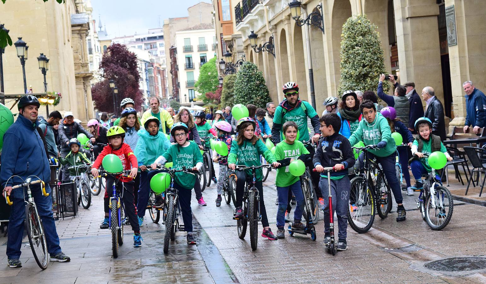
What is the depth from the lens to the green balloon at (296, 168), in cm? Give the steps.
Edges: (288, 167), (305, 167)
Physical span across the line of sight ≈ 22.1 cm
Span in the image = 305 − 288 = 17 px
Focal length ≈ 600 px
Depth = focal length × physical span / span in the image = 600 × 22.1 / 17 = 780.0 cm
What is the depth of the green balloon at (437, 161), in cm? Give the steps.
Edges: (427, 160), (447, 160)
Physical span across the line of sight ≈ 27.0 cm
Span in the image = 447 − 427 = 20 px
Depth = focal length × physical span / span in the image = 600 × 27.0 / 20 = 810.0 cm
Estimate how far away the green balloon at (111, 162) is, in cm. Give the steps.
Edges: (101, 164), (122, 164)
Physical span across the line of sight ≈ 27.6 cm
Span in the image = 122 − 101 = 21 px
Depth = focal length × physical span / span in the image = 600 × 27.6 / 21 = 788.6 cm
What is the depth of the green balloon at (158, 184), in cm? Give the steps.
Edges: (160, 172), (160, 193)
Physical span across the line of sight ≈ 27.4 cm
Span in the image = 193 − 172 = 21 px
Depth = focal length × physical span / span in the image = 600 × 27.4 / 21 = 782.9 cm
